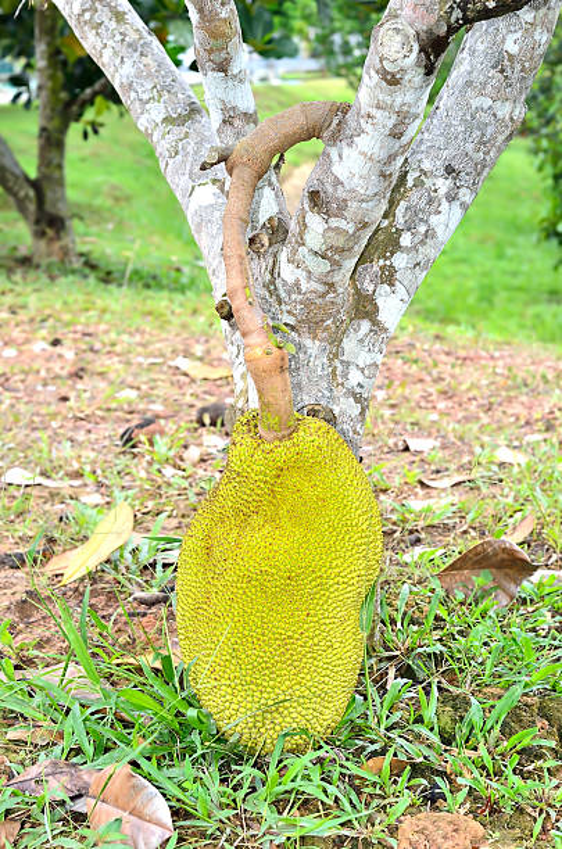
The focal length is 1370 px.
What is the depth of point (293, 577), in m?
1.63
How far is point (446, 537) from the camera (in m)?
2.31
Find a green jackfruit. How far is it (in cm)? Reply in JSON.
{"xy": [278, 583], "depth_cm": 162.8}
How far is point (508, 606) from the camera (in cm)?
205.6
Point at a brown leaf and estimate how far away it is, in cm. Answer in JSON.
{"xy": [493, 562], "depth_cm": 203.4}
